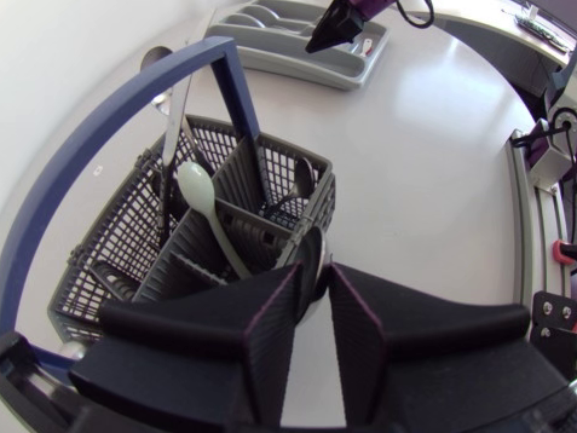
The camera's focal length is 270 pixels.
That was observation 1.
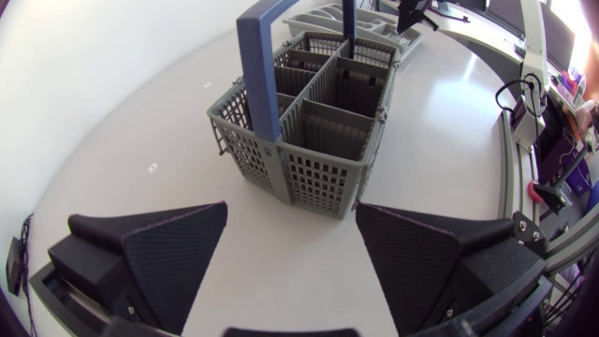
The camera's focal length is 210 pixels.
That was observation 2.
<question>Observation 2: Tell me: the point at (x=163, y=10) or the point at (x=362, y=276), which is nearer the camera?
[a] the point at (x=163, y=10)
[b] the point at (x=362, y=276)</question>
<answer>b</answer>
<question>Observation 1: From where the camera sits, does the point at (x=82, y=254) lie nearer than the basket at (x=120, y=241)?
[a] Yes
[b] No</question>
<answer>a</answer>
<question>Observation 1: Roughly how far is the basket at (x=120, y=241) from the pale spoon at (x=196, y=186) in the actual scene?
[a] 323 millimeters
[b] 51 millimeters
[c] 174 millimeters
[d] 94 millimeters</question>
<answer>d</answer>
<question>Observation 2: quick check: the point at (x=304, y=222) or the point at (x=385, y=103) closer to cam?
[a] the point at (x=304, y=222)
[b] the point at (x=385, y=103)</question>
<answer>b</answer>
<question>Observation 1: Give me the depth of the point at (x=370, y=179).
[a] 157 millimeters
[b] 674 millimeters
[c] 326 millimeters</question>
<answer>c</answer>
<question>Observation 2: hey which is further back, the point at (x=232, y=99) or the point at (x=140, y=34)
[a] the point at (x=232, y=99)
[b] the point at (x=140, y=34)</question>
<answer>b</answer>
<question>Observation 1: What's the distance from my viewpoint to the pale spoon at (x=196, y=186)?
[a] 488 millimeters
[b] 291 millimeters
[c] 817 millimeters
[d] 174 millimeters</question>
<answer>d</answer>
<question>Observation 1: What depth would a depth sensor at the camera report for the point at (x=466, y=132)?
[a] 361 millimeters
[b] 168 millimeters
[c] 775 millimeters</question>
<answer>a</answer>
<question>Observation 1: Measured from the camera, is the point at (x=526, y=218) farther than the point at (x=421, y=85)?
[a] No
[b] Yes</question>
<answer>a</answer>
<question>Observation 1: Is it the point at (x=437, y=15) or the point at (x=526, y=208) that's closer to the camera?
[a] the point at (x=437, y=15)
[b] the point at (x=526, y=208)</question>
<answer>b</answer>
